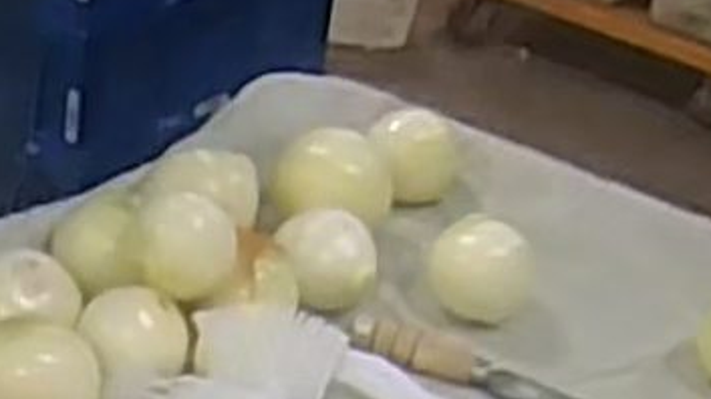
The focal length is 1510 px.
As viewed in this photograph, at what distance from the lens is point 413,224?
1144 millimetres

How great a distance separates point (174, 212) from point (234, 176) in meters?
0.172

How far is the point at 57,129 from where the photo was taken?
7.136ft

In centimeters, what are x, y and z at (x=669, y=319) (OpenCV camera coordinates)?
(22.3, 8.6, 109.7)

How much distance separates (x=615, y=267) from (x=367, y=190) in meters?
0.196

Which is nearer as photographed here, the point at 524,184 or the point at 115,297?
the point at 115,297

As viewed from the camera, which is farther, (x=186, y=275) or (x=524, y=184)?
(x=524, y=184)

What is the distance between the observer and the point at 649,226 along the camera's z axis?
1177 millimetres

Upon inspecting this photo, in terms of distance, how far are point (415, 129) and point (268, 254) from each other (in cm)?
23.5

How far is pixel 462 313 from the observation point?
3.420 feet

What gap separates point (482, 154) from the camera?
121.6 centimetres

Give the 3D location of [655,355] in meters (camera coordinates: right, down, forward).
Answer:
(0.207, 0.108, 1.064)

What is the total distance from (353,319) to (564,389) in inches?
5.93

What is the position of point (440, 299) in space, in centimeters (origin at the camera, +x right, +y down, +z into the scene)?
(5.9, 6.9, 105.7)

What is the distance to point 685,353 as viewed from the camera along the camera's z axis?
1065 millimetres

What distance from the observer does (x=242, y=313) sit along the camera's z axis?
2.973 feet

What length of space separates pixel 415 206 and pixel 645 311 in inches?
7.67

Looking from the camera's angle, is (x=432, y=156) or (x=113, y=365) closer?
(x=113, y=365)

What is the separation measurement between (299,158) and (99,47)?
1.134 meters

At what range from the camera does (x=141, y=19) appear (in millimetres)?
2218

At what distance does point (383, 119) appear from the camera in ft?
3.936
